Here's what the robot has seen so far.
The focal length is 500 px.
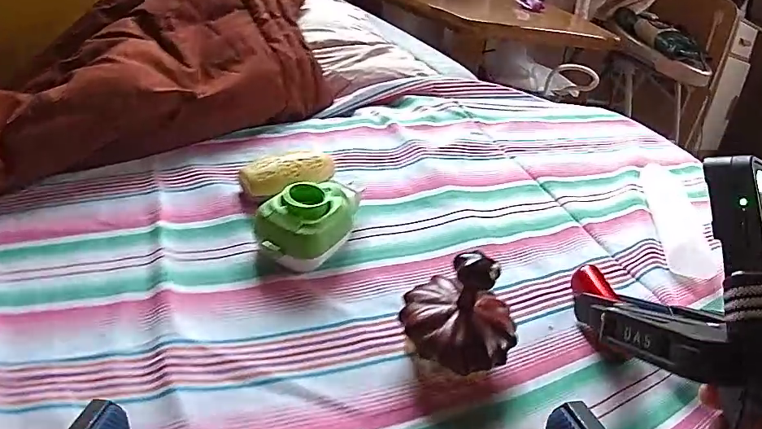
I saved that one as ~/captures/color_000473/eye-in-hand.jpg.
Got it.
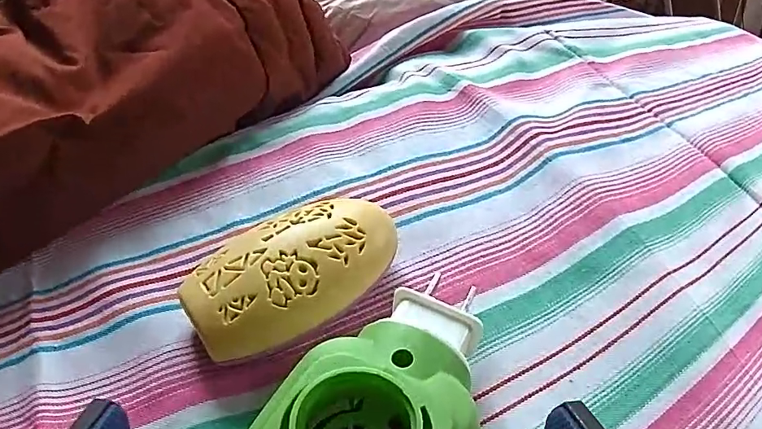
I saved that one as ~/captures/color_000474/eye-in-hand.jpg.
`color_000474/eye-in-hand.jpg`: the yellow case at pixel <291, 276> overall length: 72 mm
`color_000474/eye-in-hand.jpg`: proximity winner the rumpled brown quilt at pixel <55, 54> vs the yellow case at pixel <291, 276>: the yellow case
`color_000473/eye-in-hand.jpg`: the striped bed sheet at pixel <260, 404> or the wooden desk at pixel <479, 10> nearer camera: the striped bed sheet
